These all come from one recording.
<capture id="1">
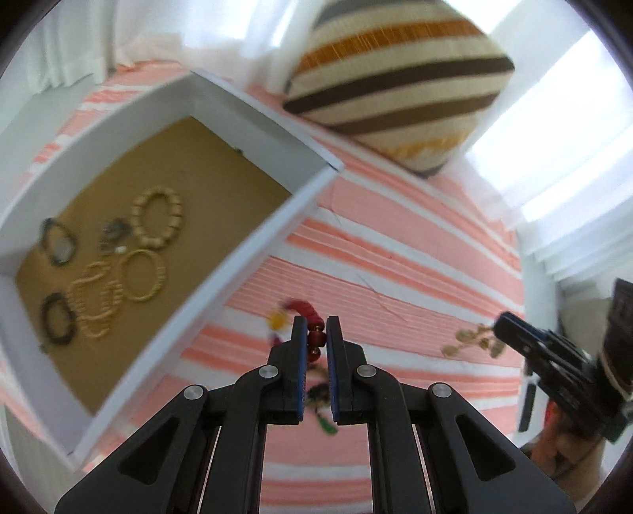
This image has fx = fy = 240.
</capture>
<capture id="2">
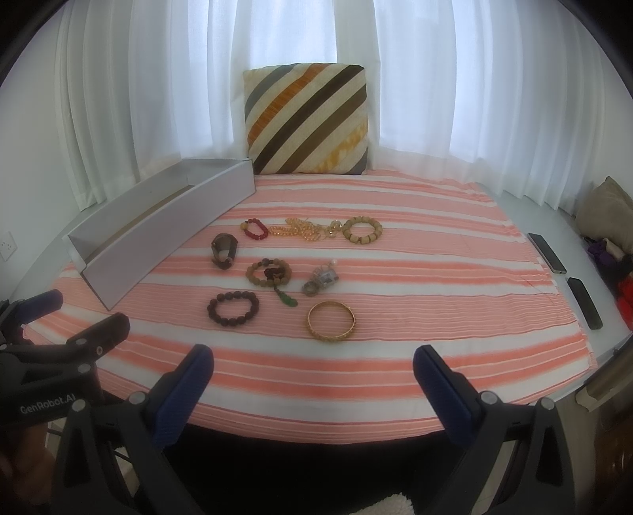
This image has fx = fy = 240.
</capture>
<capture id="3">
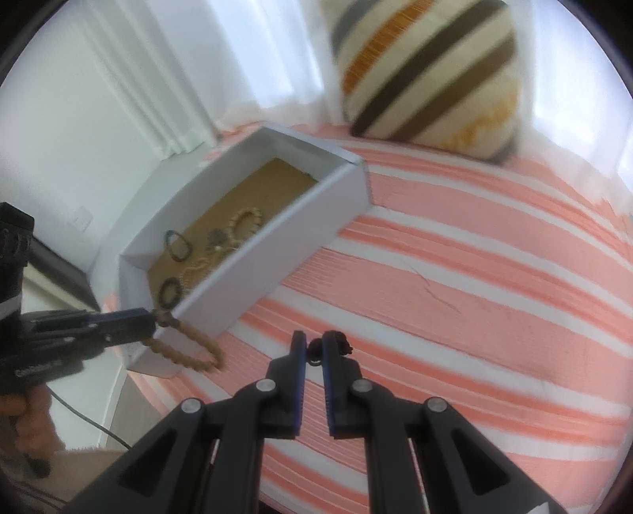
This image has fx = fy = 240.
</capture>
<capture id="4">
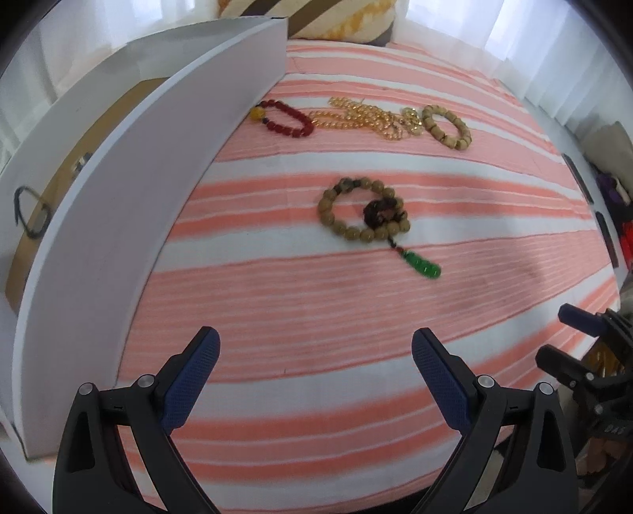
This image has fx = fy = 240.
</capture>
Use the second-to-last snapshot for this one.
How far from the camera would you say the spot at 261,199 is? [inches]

19.3 in

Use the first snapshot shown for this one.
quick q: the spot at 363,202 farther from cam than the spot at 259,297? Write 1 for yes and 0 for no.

1

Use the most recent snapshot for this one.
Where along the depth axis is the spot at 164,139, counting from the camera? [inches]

5.2 in

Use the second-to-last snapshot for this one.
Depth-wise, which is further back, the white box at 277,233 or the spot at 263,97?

the spot at 263,97

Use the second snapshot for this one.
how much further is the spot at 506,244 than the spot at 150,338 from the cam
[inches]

6.0 in

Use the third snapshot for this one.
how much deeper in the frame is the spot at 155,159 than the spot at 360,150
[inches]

16.8 in

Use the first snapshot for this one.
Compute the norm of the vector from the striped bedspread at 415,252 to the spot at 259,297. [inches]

11.4 in

